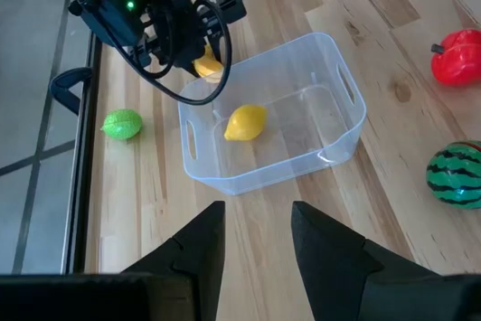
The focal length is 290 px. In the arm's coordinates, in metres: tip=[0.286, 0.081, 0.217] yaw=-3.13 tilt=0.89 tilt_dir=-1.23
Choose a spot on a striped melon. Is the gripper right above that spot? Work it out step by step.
Striped melon: pixel (468, 170)
Going straight down, the gripper lands at: (329, 279)
Error right in the picture ≈ 0.132 m
Error up in the picture ≈ 0.078 m
Picture right, in the arm's axes = (cos(yaw), sin(yaw)) = (cos(-3.13), sin(-3.13)) = (-1.000, -0.012)
Picture up, in the arm's axes = (-sin(yaw), cos(yaw)) = (0.012, -1.000)
Move = error right × picture right + error up × picture up = 0.132 × (-1.000, -0.012) + 0.078 × (0.012, -1.000) = (-0.131, -0.080) m
Goal = tip + move = (0.286, 0.081) + (-0.131, -0.080) = (0.155, 0.001) m
Length of the move = √((-0.131)² + (-0.080)²) = 0.153 m
Lined up (within 0.02 m)? 0.153 ≥ 0.02, so no
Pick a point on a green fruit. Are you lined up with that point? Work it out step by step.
Green fruit: pixel (123, 121)
Going straight down, the gripper lands at: (329, 279)
Error right in the picture ≈ -0.270 m
Error up in the picture ≈ 0.234 m
Picture right, in the arm's axes = (cos(yaw), sin(yaw)) = (cos(-3.13), sin(-3.13)) = (-1.000, -0.012)
Picture up, in the arm's axes = (-sin(yaw), cos(yaw)) = (0.012, -1.000)
Move = error right × picture right + error up × picture up = -0.270 × (-1.000, -0.012) + 0.234 × (0.012, -1.000) = (0.273, -0.231) m
Goal = tip + move = (0.286, 0.081) + (0.273, -0.231) = (0.559, -0.150) m
Length of the move = √(0.273² + (-0.231)²) = 0.358 m
Lined up (within 0.02 m)? 0.358 ≥ 0.02, so no
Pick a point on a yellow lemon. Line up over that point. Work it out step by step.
Yellow lemon: pixel (248, 118)
Going straight down, the gripper lands at: (329, 279)
Error right in the picture ≈ -0.072 m
Error up in the picture ≈ 0.195 m
Picture right, in the arm's axes = (cos(yaw), sin(yaw)) = (cos(-3.13), sin(-3.13)) = (-1.000, -0.012)
Picture up, in the arm's axes = (-sin(yaw), cos(yaw)) = (0.012, -1.000)
Move = error right × picture right + error up × picture up = -0.072 × (-1.000, -0.012) + 0.195 × (0.012, -1.000) = (0.074, -0.194) m
Goal = tip + move = (0.286, 0.081) + (0.074, -0.194) = (0.360, -0.113) m
Length of the move = √(0.074² + (-0.194)²) = 0.208 m
Lined up before moving (within 0.02 m)? 0.208 ≥ 0.02, so no
